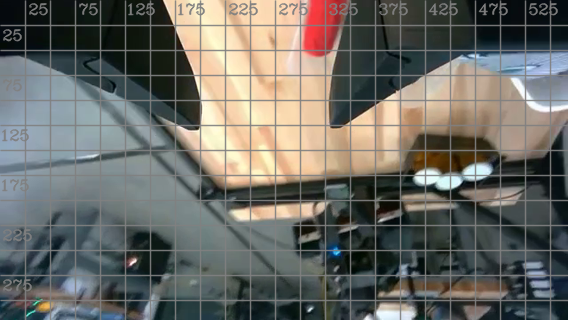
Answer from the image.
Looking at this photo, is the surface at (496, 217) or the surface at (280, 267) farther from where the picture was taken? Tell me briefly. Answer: The surface at (280, 267).
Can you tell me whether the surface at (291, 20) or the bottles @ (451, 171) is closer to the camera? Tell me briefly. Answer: Closer: the surface at (291, 20)
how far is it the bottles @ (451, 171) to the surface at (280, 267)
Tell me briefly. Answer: Just about 354.5 centimeters.
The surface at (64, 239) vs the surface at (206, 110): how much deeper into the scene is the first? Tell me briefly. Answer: Something like 237.8 centimeters.
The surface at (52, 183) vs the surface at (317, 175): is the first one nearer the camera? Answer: nope
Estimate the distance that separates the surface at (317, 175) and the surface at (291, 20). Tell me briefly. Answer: Around 37.9 centimeters, point to point.
